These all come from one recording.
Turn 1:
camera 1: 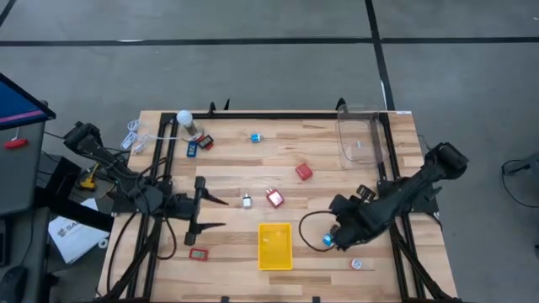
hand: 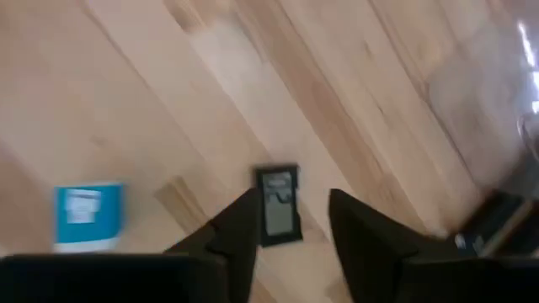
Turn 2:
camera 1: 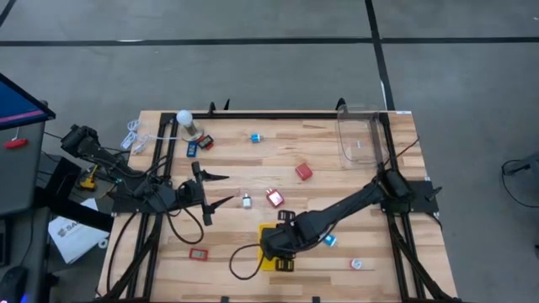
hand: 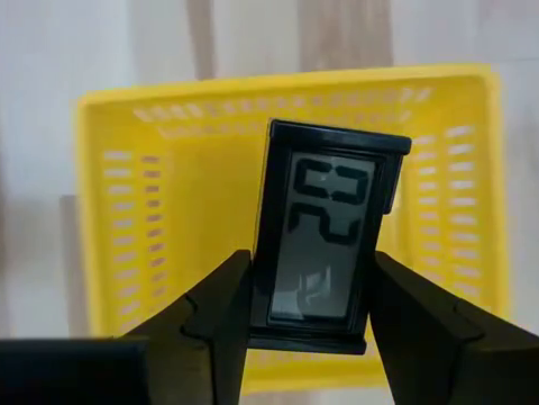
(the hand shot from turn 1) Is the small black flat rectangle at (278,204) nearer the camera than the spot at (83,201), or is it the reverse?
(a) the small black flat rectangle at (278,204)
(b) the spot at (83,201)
(b) the spot at (83,201)
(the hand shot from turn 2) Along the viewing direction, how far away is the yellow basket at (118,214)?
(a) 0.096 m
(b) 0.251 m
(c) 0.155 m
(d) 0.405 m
(c) 0.155 m
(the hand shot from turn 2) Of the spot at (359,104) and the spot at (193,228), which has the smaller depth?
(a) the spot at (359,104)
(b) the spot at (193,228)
(a) the spot at (359,104)
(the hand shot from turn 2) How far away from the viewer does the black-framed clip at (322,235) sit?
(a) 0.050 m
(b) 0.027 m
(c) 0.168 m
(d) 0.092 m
(d) 0.092 m
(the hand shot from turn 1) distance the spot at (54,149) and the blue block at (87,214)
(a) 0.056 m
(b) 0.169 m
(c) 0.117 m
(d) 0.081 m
(a) 0.056 m
